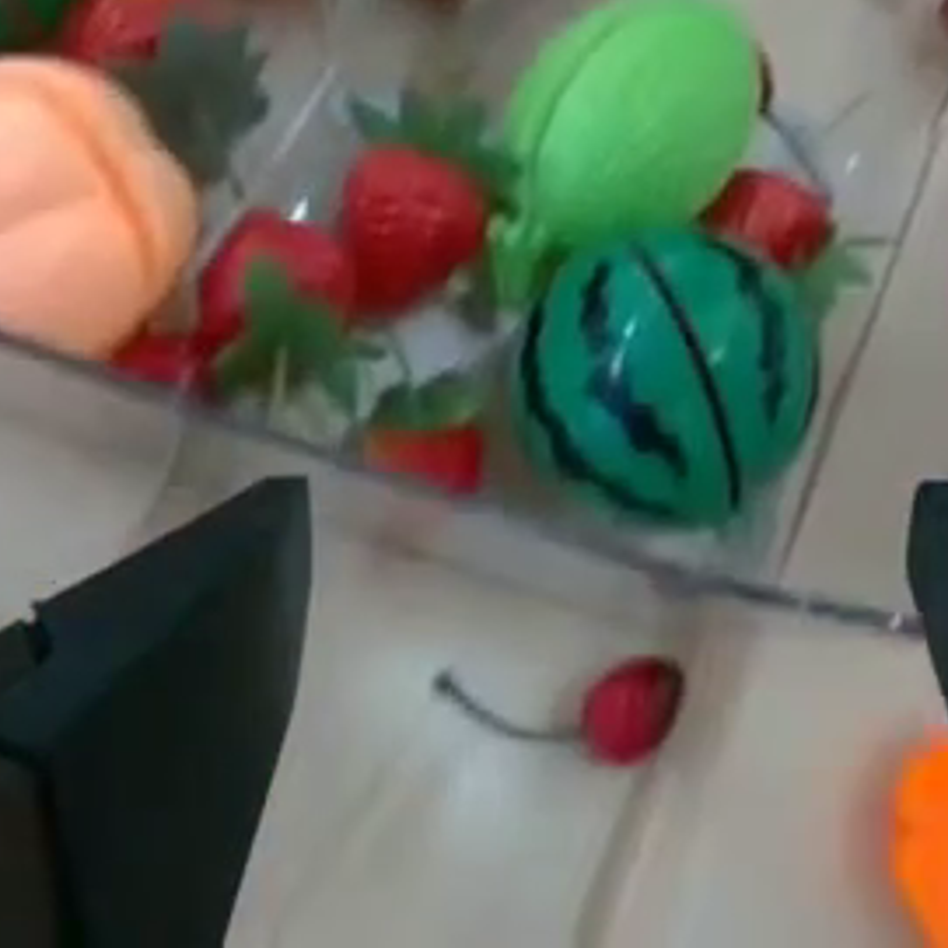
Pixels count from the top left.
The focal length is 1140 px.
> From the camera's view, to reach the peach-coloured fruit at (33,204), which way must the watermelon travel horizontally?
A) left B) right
A
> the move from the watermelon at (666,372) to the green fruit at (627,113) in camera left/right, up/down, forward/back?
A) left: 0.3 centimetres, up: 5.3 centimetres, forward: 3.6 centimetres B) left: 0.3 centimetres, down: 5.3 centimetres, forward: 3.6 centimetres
A
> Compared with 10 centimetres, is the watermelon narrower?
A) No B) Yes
B
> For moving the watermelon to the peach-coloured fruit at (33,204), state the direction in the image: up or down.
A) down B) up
B
